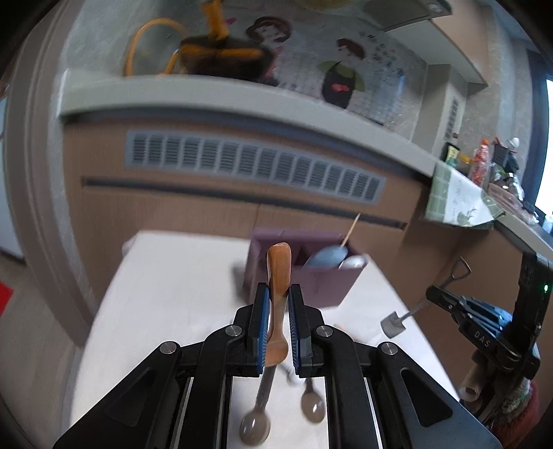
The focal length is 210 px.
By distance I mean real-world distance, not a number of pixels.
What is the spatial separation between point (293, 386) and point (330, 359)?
8.62 inches

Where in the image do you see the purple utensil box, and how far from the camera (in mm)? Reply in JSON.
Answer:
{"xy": [311, 280], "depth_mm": 296}

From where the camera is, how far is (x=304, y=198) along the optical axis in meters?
0.454

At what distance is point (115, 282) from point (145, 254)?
91 millimetres

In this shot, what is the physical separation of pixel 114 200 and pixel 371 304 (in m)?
0.600

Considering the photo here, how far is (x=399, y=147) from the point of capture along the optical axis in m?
0.399

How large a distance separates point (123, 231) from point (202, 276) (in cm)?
25.0

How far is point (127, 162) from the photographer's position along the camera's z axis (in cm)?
33.5

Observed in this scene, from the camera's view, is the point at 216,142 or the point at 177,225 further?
the point at 177,225

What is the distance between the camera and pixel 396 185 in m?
0.479

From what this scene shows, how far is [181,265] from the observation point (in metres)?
0.363

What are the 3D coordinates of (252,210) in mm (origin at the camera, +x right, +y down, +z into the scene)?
(-54, -49, 451)

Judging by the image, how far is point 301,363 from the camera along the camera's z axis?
6.9 centimetres

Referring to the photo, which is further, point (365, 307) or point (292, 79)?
point (292, 79)

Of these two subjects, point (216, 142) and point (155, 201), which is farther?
point (155, 201)

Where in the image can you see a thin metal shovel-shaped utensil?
(415, 309)

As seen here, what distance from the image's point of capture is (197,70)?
1.412 feet

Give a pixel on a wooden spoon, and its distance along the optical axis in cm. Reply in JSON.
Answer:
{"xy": [278, 273], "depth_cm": 11.4}

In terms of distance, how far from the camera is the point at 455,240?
0.661 m

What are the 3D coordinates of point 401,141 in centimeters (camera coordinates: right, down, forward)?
(28.3, -20.9, 39.1)
